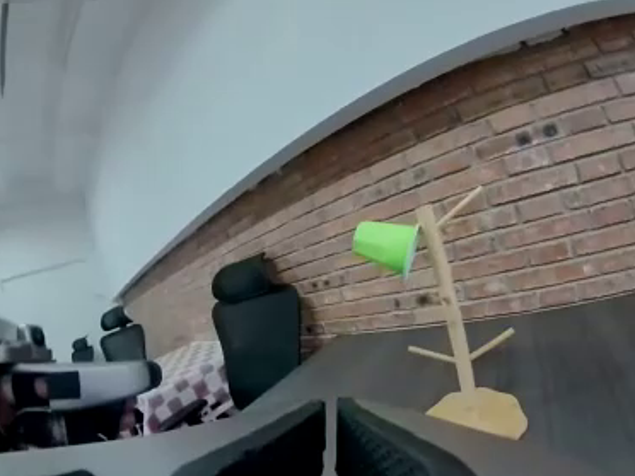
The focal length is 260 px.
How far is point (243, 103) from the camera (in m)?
0.817
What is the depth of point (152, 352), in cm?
274.4
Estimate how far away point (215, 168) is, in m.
0.985
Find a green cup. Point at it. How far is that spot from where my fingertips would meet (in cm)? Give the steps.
Where the fingertips would meet: pixel (316, 395), depth ≈ 10.7 cm
Green cup: pixel (383, 243), depth ≈ 32.3 cm
Forward = object depth − fingertip depth = 32.3 − 10.7 = 21.6 cm
Right of the fingertips ≈ 7.1 cm
Down from the fingertips ≈ -9.2 cm
Distance = √(forward² + right² + down²) = √(21.6² + 7.1² + (-9.2)²) = 24.5 cm
